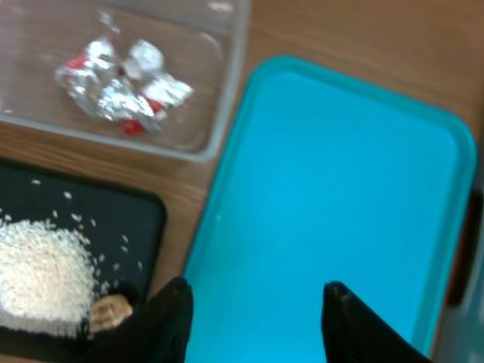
The small brown food scrap at <112, 309> sits on which side of the fingers, left or right?
[A] right
[B] left

[B] left

What's the range from the camera to the small brown food scrap at <112, 309>?
[A] 37.4 cm
[B] 23.3 cm

[A] 37.4 cm

tell me up or down in the wrist image to point at the small brown food scrap at <112, 309>
[A] up
[B] down

[B] down

